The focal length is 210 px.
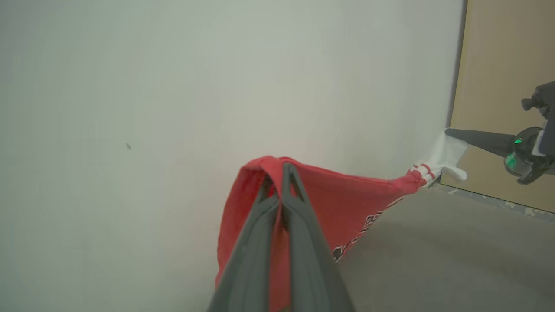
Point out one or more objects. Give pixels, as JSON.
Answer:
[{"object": "shirt", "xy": [329, 195]}]

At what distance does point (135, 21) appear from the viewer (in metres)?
0.261

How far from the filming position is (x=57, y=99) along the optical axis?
22.8 centimetres

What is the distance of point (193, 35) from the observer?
0.306 metres

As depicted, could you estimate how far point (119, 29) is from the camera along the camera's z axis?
25.3 centimetres

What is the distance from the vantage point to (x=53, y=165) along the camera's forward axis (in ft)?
0.766

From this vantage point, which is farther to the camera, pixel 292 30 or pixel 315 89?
pixel 315 89

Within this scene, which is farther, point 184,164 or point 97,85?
point 184,164

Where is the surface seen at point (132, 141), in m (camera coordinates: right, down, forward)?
(-0.198, -0.032, 0.280)

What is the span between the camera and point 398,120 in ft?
2.543

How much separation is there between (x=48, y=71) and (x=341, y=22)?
550 millimetres

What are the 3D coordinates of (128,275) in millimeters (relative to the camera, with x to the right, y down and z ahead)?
(-219, 163, 298)

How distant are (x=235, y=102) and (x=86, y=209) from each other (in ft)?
0.852

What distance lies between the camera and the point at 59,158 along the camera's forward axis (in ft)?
0.774

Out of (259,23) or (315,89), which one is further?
(315,89)

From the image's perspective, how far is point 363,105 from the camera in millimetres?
607

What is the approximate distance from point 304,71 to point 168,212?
1.237 feet

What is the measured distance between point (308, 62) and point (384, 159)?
47.1 cm
